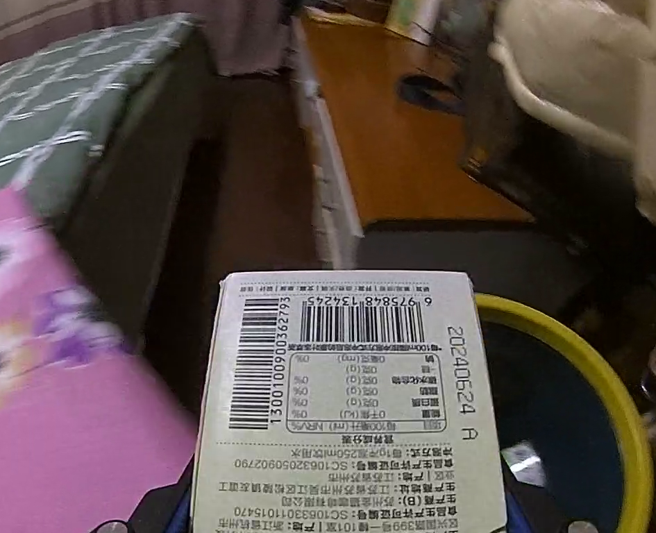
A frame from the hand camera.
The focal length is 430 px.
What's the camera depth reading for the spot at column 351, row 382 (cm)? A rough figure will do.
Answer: 10 cm.
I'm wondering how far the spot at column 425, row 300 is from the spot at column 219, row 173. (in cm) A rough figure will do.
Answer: 178 cm.
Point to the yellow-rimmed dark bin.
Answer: column 629, row 412
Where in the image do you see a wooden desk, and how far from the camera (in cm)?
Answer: column 414, row 121, 81 cm
